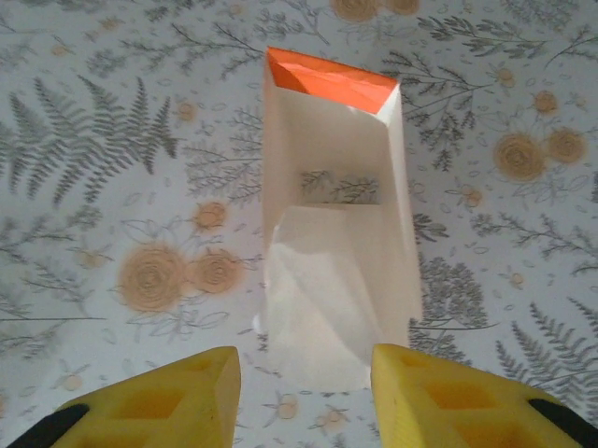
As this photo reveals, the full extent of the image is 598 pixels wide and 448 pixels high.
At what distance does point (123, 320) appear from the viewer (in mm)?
234

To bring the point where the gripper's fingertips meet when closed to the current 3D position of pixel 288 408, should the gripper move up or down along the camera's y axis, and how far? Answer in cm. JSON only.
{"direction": "down", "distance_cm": 8.1}

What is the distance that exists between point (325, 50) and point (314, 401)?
0.257 meters

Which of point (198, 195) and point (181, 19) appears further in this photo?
point (181, 19)

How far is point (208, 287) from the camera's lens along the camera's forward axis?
24.2 centimetres

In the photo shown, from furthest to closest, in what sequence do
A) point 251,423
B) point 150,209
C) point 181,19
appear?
point 181,19, point 150,209, point 251,423

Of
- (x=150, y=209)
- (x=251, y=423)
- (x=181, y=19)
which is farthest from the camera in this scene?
(x=181, y=19)

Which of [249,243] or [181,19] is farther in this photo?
[181,19]

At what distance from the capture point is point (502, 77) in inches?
11.52

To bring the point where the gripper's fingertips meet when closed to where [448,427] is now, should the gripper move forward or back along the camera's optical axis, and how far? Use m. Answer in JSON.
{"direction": "back", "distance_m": 0.037}

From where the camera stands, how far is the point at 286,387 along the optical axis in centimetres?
23.2

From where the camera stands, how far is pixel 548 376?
24.5 cm

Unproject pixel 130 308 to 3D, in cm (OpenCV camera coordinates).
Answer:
(-11.2, 5.5, 23.6)

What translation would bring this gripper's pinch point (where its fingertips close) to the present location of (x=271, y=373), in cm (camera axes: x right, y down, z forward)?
(-2.1, 6.1, 14.0)

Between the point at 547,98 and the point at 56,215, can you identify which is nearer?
the point at 56,215

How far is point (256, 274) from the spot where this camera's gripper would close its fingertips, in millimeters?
156

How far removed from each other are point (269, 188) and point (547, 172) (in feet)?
0.801

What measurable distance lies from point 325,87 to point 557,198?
0.756ft

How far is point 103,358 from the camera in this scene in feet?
0.749

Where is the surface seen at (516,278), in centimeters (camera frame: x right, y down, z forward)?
(15.3, 3.9, 25.8)

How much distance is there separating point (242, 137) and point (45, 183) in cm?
13.9

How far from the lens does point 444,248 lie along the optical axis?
10.19 inches

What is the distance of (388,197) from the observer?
0.250 m

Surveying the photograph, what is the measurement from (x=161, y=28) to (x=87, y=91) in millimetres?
75

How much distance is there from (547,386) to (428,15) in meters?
0.296

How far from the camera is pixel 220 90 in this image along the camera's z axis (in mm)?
273

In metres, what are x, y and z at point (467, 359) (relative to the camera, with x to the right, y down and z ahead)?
(0.112, 0.092, 0.243)
